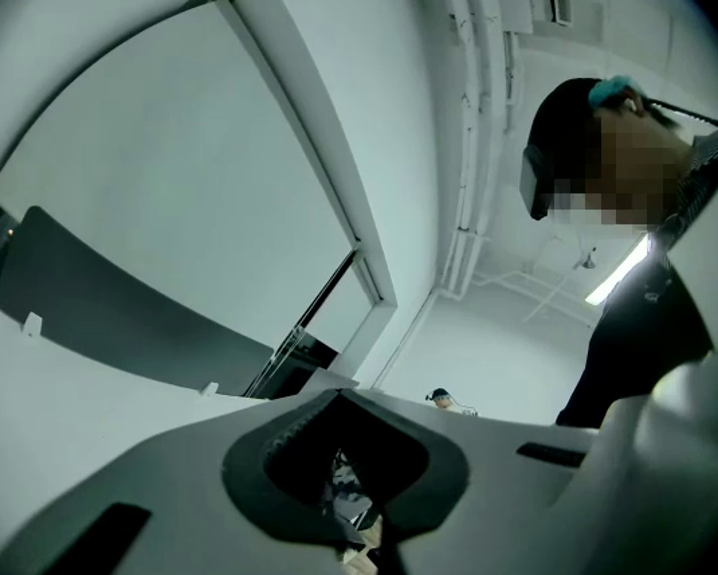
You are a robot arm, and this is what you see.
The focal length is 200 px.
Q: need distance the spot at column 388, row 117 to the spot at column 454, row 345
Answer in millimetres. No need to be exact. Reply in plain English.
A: About 2809 millimeters.
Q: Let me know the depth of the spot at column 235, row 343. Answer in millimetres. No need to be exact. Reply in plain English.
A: It's 555 millimeters away.
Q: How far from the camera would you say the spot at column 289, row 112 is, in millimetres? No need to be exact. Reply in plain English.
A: Looks like 571 millimeters.
